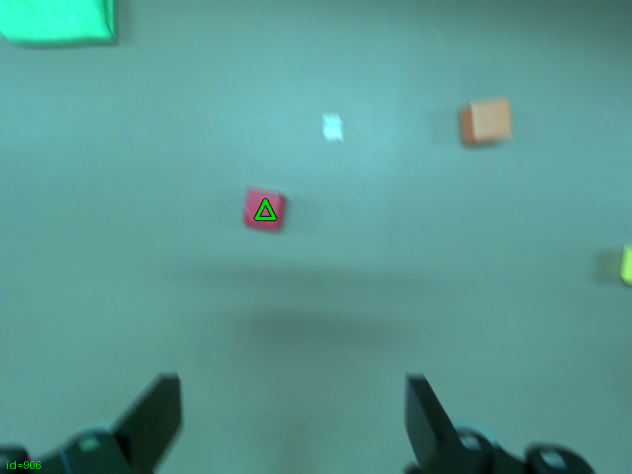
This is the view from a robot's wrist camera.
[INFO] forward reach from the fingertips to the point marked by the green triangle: 37.0 cm
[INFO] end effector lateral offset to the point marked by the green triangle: 6.4 cm left
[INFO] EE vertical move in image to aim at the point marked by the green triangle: up
